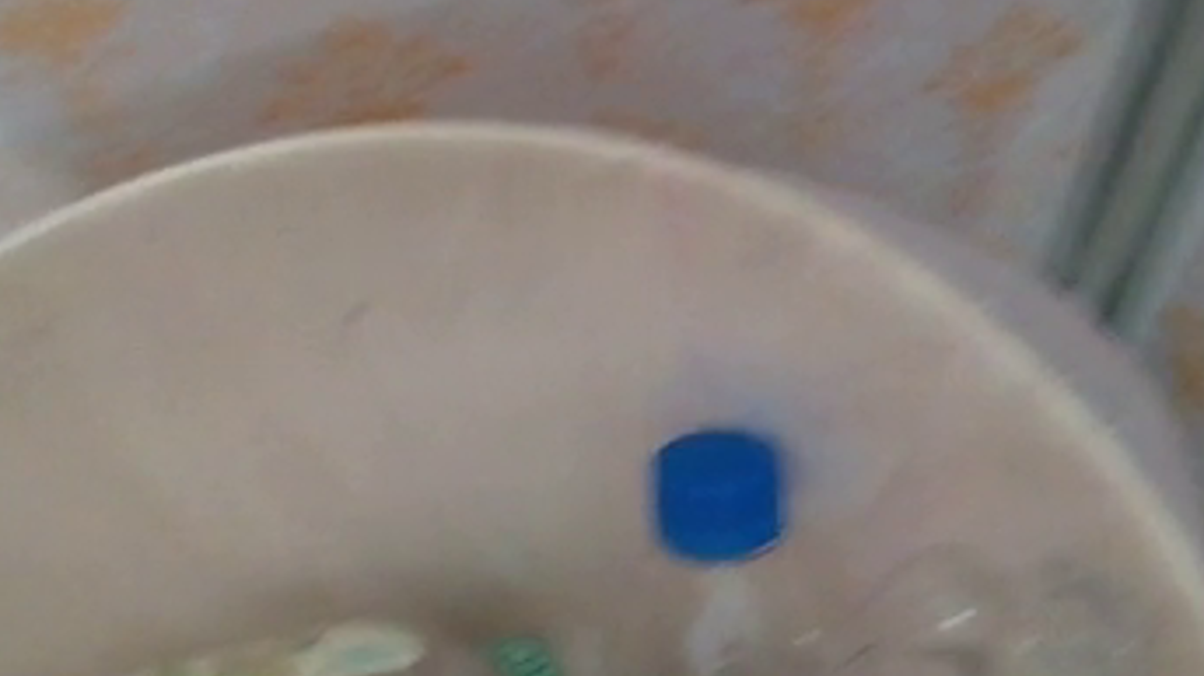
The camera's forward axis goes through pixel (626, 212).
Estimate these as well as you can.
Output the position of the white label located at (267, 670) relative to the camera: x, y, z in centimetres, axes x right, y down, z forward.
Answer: (-9.0, 11.5, 34.3)
